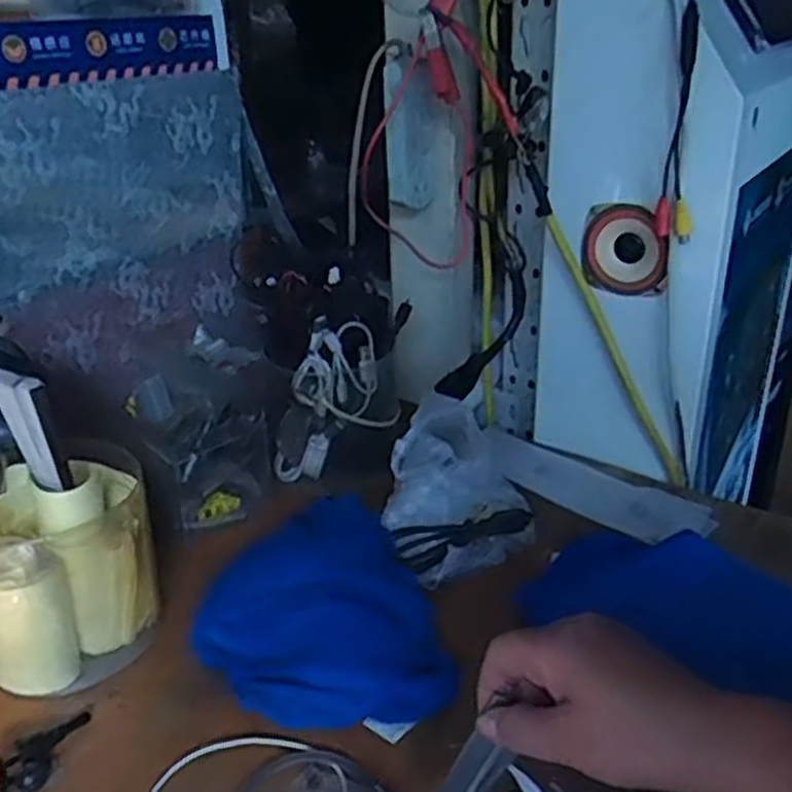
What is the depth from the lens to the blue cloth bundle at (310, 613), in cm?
55.4
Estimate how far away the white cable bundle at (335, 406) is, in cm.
69.5
